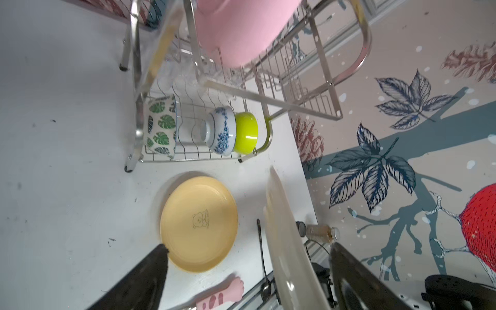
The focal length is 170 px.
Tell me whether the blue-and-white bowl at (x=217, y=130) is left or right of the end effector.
Left
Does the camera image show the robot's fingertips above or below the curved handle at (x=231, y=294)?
Above
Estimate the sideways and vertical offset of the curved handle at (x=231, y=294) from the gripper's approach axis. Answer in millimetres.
Left 34 millimetres; down 385 millimetres
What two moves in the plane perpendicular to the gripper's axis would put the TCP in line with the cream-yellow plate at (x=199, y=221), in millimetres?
Left 114 millimetres; down 247 millimetres
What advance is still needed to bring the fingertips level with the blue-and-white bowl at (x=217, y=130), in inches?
Around 11.8 inches
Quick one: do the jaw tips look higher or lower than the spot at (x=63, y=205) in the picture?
Lower
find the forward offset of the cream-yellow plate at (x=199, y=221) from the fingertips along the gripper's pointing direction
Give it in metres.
Around 0.250 metres
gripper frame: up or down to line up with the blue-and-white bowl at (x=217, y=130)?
Down
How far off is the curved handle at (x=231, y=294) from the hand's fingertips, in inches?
Around 16.6 inches
